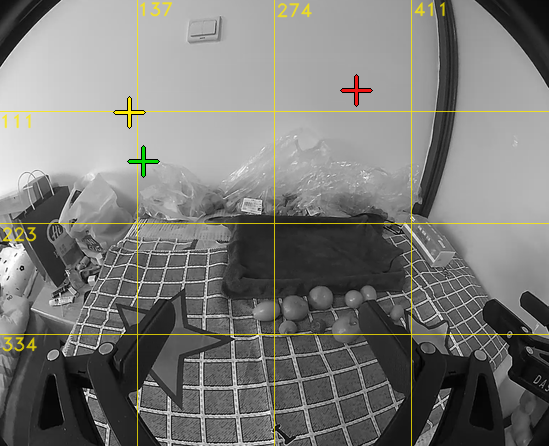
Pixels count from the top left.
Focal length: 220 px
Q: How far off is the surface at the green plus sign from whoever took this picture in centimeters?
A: Approx. 56.0 cm
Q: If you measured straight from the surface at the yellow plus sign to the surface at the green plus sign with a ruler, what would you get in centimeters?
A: Approx. 16.3 cm
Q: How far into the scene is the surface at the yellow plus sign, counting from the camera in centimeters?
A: Approx. 47.8 cm
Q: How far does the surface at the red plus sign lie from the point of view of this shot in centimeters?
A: Approx. 53.0 cm
